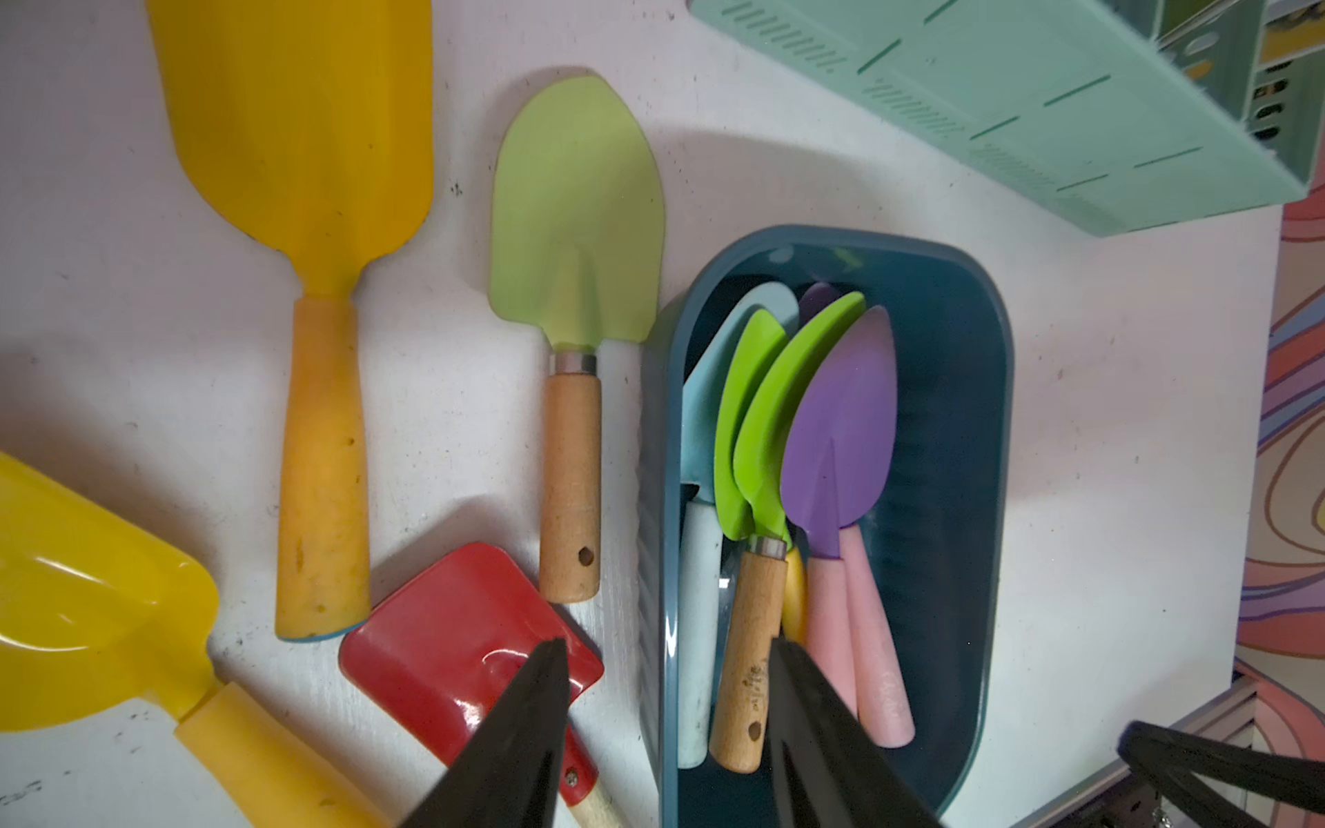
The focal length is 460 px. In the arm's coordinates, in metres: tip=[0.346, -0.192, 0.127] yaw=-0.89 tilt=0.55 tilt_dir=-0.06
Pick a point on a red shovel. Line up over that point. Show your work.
Red shovel: at (435, 657)
Spot straight below the gripper: (579, 537)
Gap right in the image ~ -0.052 m
Gap up in the image ~ -0.045 m
Image right, in the arm's axes = (cos(yaw), sin(yaw)) = (cos(-0.89), sin(-0.89)) = (0.629, -0.777)
Image up, in the arm's axes = (-sin(yaw), cos(yaw)) = (0.777, 0.629)
Move = gap right * image right + gap up * image up = -0.052 * (0.629, -0.777) + (-0.045) * (0.777, 0.629) = (-0.068, 0.012) m
Target = tip + move = (0.346, -0.192) + (-0.068, 0.012) = (0.278, -0.180) m
Distance to move = sqrt((-0.068)**2 + 0.012**2) = 0.069 m
Lined up to begin with (within 0.02 m)? 0.069 >= 0.02, so no
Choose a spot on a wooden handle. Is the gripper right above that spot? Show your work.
Wooden handle: at (761, 582)
Spot straight below the gripper: (579, 537)
Gap right in the image ~ 0.082 m
Gap up in the image ~ -0.030 m
Image right, in the arm's axes = (cos(yaw), sin(yaw)) = (cos(-0.89), sin(-0.89)) = (0.629, -0.777)
Image up, in the arm's axes = (-sin(yaw), cos(yaw)) = (0.777, 0.629)
Move = gap right * image right + gap up * image up = 0.082 * (0.629, -0.777) + (-0.030) * (0.777, 0.629) = (0.028, -0.083) m
Target = tip + move = (0.346, -0.192) + (0.028, -0.083) = (0.374, -0.275) m
Distance to move = sqrt(0.028**2 + (-0.083)**2) = 0.088 m
Lined up (within 0.02 m)? 0.088 >= 0.02, so no
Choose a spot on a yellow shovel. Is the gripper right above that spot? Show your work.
Yellow shovel: at (297, 84)
Spot straight below the gripper: (579, 537)
Gap right in the image ~ -0.083 m
Gap up in the image ~ 0.143 m
Image right, in the arm's axes = (cos(yaw), sin(yaw)) = (cos(-0.89), sin(-0.89)) = (0.629, -0.777)
Image up, in the arm's axes = (-sin(yaw), cos(yaw)) = (0.777, 0.629)
Move = gap right * image right + gap up * image up = -0.083 * (0.629, -0.777) + 0.143 * (0.777, 0.629) = (0.059, 0.154) m
Target = tip + move = (0.346, -0.192) + (0.059, 0.154) = (0.405, -0.038) m
Distance to move = sqrt(0.059**2 + 0.154**2) = 0.165 m
Lined up (within 0.02 m)? 0.165 >= 0.02, so no
